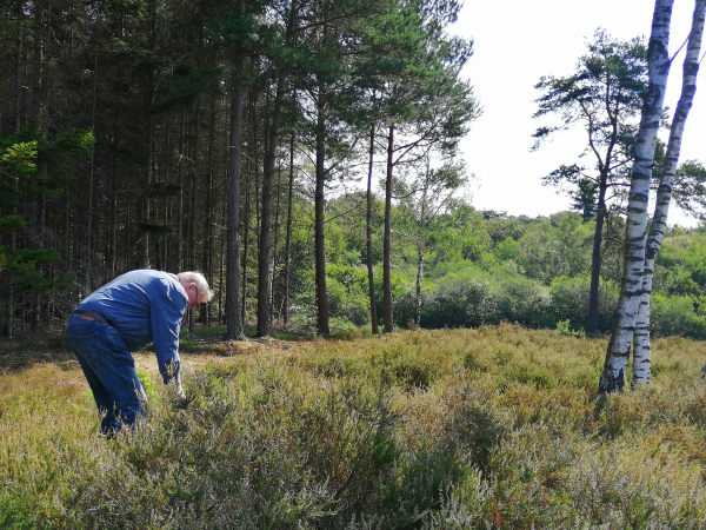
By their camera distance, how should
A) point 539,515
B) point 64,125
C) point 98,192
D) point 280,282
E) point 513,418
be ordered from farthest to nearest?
point 280,282 > point 98,192 > point 64,125 > point 513,418 > point 539,515

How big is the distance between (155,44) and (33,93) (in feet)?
16.0

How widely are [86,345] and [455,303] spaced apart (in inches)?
976

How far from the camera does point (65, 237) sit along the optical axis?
546 inches

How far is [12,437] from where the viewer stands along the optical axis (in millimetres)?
3201

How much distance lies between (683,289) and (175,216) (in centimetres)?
3190

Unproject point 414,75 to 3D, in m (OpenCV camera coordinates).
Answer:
(1.92, -5.86, 13.43)

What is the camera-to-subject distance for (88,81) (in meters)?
14.0

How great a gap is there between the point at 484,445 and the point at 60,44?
14.1m

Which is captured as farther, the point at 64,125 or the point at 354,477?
the point at 64,125

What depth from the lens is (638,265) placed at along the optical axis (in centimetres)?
625

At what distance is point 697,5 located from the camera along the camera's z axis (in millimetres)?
7980

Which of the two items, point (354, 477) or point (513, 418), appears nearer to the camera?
point (354, 477)

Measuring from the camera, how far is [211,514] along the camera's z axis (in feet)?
6.53

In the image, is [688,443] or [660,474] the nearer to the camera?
[660,474]

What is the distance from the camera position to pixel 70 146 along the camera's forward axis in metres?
9.54

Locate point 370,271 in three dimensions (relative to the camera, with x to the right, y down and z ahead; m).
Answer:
(0.71, 0.27, 18.08)

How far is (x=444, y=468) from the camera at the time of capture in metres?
2.71

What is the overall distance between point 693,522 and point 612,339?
4.25 meters

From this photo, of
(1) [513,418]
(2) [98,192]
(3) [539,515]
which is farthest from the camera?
(2) [98,192]

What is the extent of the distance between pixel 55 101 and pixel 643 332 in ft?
50.3

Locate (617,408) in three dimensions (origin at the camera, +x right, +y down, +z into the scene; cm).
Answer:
(312, 169, 511)

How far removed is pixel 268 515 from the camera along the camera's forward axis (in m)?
1.94
